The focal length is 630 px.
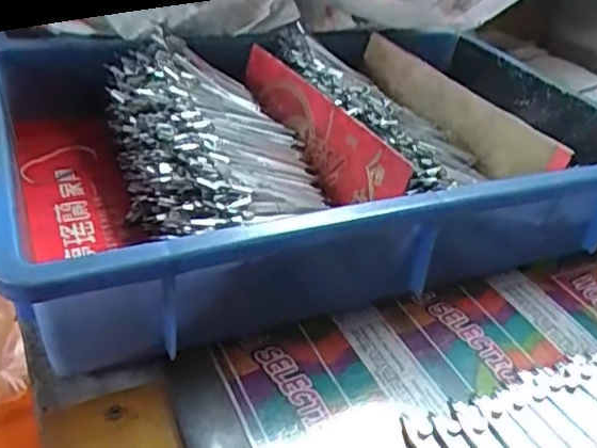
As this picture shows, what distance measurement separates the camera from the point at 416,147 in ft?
1.241

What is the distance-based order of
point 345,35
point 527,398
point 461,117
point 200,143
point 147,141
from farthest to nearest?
1. point 345,35
2. point 461,117
3. point 147,141
4. point 200,143
5. point 527,398

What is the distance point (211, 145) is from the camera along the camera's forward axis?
36.9 cm

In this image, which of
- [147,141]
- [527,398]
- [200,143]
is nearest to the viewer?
[527,398]

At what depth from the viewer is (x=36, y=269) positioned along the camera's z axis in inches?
10.38

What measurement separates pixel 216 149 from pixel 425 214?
0.412 feet

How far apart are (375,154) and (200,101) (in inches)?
4.86

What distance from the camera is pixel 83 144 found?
512 mm

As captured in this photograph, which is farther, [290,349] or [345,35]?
[345,35]

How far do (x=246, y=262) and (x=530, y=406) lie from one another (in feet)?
0.517

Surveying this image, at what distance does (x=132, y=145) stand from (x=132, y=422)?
202 mm

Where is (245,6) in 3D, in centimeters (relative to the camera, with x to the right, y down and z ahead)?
(-4.1, -17.0, 49.9)

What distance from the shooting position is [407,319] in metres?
0.373

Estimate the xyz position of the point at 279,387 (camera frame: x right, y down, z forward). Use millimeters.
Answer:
(-9, 84, 324)

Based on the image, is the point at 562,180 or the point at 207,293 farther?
the point at 562,180

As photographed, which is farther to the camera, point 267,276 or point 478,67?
point 478,67

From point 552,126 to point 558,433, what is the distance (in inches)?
11.66

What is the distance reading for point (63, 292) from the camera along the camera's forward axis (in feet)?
0.877

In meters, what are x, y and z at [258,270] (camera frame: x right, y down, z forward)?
(-0.020, 0.024, 0.327)

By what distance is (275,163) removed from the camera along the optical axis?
41.0 cm

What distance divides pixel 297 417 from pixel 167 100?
22.0 centimetres

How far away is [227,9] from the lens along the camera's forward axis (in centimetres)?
52.8

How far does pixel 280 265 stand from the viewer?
330mm
